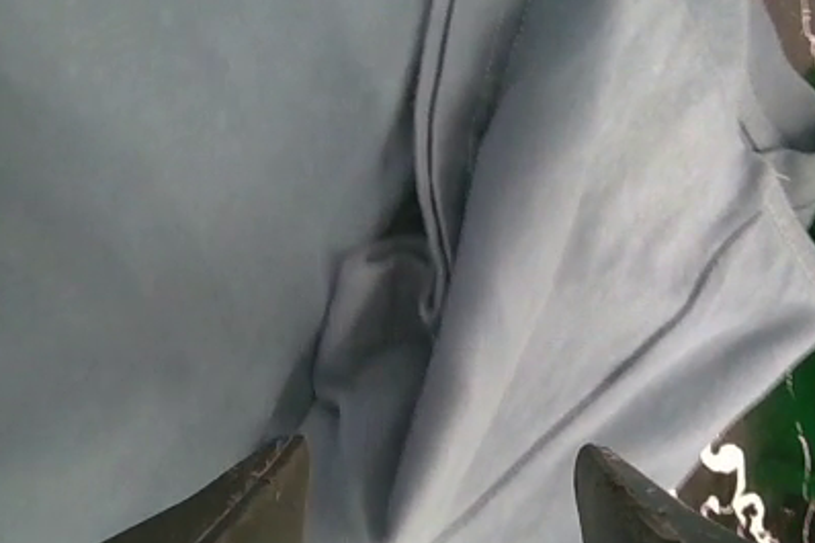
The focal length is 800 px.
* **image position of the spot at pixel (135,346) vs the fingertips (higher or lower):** higher
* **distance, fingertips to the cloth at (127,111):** 8.5 cm
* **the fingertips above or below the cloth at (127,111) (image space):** below
